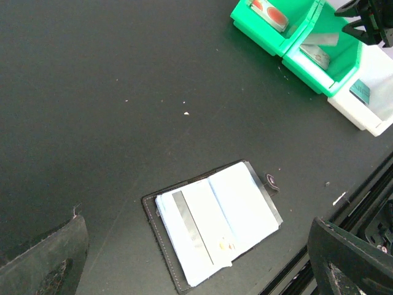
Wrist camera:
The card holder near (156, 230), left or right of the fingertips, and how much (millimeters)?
44 mm left.

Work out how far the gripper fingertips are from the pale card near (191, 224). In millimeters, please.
~167 mm.

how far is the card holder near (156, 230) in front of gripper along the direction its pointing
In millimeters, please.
~115 mm.

